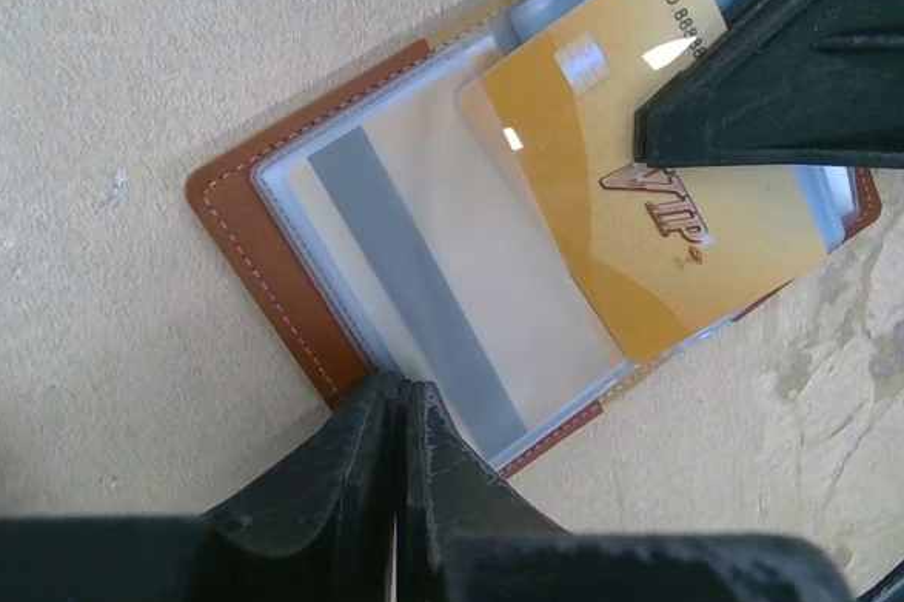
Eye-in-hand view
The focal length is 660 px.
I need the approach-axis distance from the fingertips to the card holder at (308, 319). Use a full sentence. The approach depth from the fingertips to the card holder at (308, 319) is about 0.8cm.
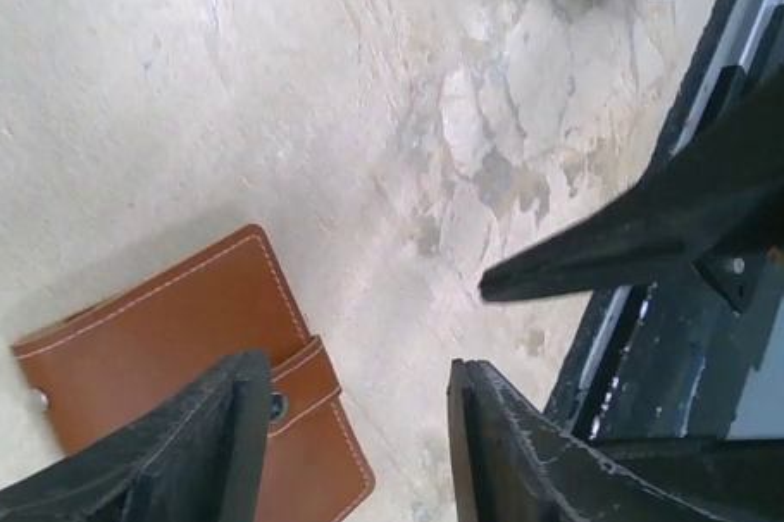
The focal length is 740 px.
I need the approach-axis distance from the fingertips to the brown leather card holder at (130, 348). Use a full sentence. The approach depth from the fingertips to the brown leather card holder at (130, 348) is about 3.7cm.
